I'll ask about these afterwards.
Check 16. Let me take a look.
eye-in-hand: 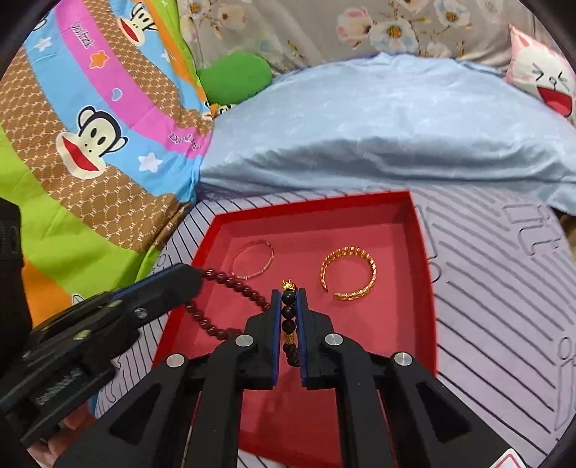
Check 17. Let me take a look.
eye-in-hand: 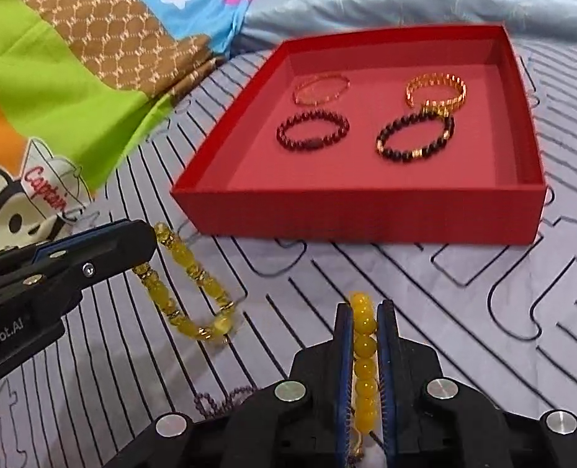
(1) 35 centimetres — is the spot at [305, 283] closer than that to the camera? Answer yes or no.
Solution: yes
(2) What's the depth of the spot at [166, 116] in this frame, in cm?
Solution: 51.6
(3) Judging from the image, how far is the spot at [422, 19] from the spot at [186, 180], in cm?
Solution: 40.6
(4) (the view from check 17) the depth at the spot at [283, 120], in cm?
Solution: 37.1
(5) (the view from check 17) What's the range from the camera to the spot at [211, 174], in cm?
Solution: 30.8
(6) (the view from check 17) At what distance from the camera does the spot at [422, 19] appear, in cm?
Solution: 45.5
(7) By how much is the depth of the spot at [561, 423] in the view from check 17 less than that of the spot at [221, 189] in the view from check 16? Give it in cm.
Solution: 44.0
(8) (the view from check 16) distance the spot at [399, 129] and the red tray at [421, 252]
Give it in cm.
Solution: 25.5
